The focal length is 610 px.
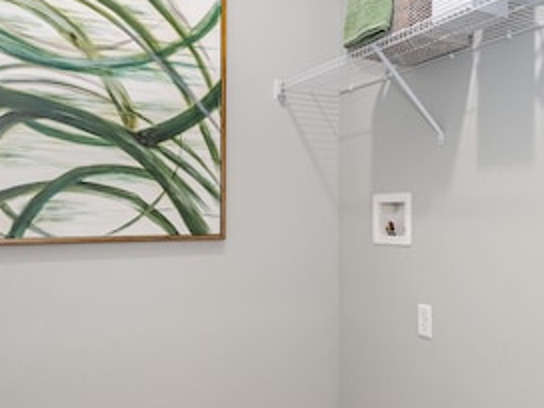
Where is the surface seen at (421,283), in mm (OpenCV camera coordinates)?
(511, 269, 2001)

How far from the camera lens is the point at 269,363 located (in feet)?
7.80

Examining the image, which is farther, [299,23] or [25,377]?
[299,23]

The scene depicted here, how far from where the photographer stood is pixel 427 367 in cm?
197

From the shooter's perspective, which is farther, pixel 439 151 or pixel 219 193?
pixel 219 193

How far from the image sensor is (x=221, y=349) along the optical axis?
2.30m

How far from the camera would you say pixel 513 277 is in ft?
5.32

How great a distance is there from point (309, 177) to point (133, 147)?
688 mm

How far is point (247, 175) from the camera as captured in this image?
2.35 metres

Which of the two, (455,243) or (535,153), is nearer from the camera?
(535,153)

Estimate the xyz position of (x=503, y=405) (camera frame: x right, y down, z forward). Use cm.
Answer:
(67, 58, 166)

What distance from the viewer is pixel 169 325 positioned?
7.28 ft

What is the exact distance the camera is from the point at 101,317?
213cm

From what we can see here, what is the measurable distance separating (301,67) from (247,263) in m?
0.81

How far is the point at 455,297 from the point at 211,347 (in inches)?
36.8

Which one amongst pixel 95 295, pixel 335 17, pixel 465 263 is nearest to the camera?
pixel 465 263

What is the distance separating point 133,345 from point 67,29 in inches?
41.6

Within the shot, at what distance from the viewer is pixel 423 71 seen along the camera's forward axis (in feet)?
6.54

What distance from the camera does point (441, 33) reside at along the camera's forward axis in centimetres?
165

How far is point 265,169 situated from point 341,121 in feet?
1.26

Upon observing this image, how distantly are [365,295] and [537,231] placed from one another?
2.95ft

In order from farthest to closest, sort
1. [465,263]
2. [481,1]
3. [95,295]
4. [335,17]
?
[335,17], [95,295], [465,263], [481,1]

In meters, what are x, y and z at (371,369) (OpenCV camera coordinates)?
(0.39, 0.63, 2.29)
